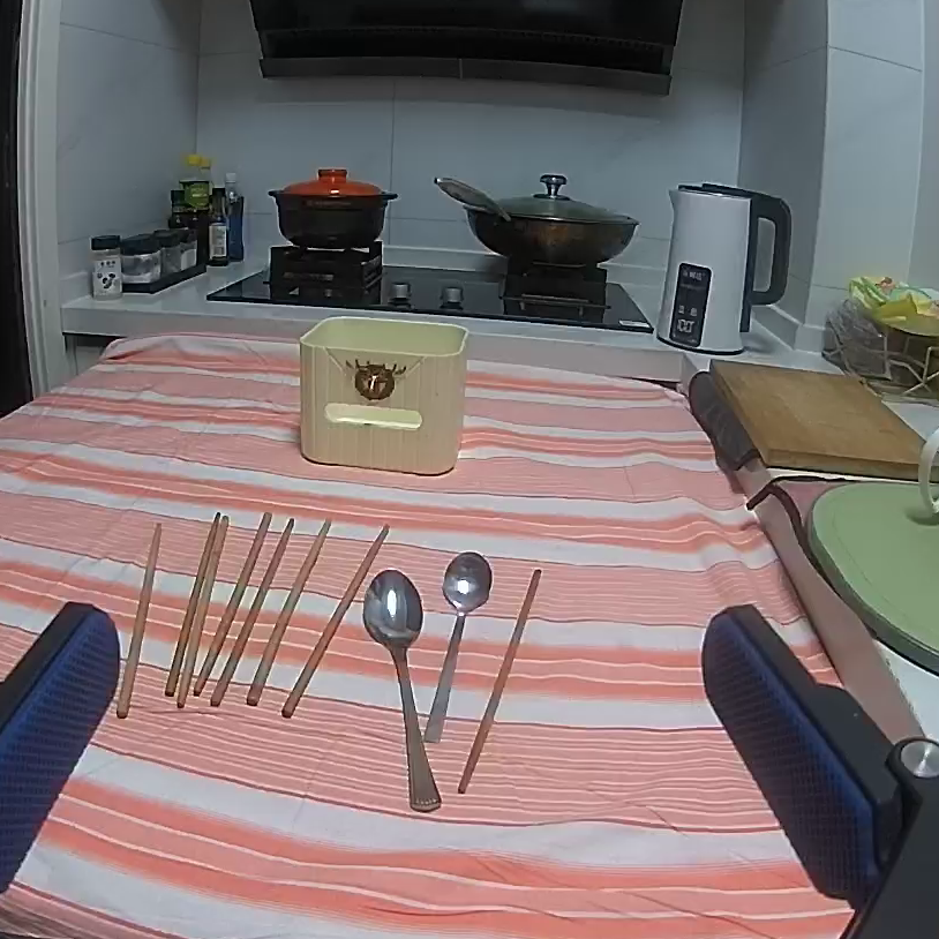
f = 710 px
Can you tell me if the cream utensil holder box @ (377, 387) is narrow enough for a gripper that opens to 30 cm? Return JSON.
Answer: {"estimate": true}
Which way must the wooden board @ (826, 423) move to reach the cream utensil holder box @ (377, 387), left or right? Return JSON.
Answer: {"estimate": "left"}
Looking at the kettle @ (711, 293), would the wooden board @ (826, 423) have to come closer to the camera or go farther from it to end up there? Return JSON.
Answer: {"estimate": "farther"}
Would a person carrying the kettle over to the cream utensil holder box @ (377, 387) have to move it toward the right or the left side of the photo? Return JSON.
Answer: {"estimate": "left"}
